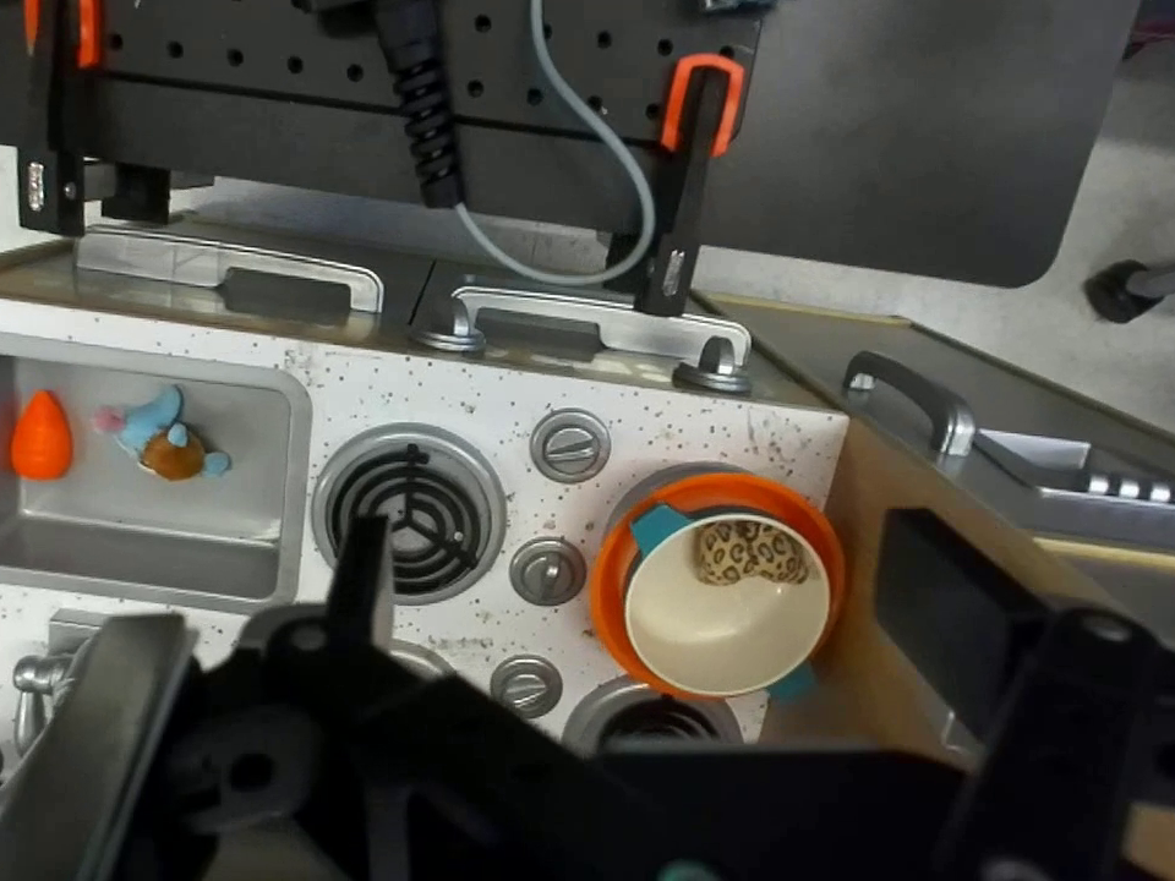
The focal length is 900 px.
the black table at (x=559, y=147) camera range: 15 inches
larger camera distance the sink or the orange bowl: The sink
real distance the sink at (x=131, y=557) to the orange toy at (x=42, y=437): 4 inches
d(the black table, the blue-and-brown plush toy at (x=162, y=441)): 16 inches
